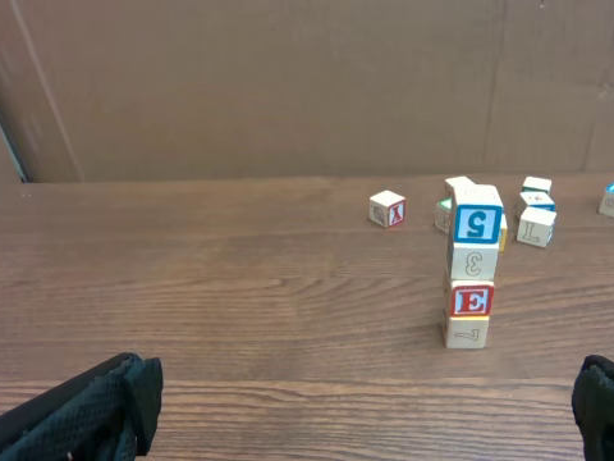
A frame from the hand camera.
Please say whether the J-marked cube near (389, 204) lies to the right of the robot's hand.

yes

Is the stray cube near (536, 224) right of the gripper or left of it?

right

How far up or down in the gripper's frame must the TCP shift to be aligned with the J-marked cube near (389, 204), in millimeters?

107 millimeters down

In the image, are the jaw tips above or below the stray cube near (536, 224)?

below

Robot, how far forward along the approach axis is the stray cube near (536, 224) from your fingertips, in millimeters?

317 millimeters

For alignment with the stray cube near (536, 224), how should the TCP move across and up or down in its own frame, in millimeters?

190 millimeters right / 110 millimeters down

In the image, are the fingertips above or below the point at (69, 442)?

above

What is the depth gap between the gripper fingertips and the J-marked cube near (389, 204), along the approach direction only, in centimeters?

36.4 centimeters

